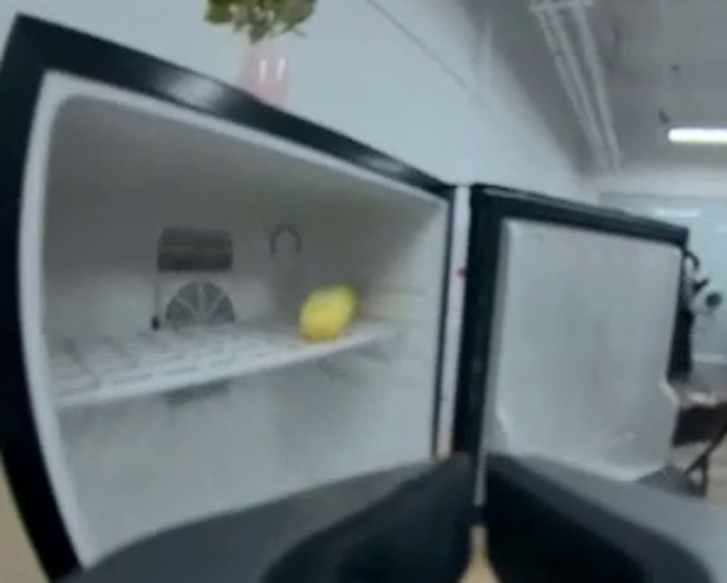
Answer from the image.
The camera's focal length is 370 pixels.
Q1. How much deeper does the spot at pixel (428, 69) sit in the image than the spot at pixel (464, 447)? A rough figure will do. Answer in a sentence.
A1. It's 117 cm deeper.

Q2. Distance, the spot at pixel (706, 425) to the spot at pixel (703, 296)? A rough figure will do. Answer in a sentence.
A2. My estimate is 337 cm.

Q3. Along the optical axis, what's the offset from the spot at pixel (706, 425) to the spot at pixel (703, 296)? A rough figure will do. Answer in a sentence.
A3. The spot at pixel (703, 296) sits 210 cm further back.

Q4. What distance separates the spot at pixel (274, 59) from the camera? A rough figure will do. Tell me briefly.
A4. 37 cm or so.

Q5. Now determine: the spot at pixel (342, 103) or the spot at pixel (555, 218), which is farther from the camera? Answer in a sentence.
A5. That would be the spot at pixel (342, 103).

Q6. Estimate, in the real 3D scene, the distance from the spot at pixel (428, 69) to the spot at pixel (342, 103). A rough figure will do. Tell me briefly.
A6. 66 cm or so.

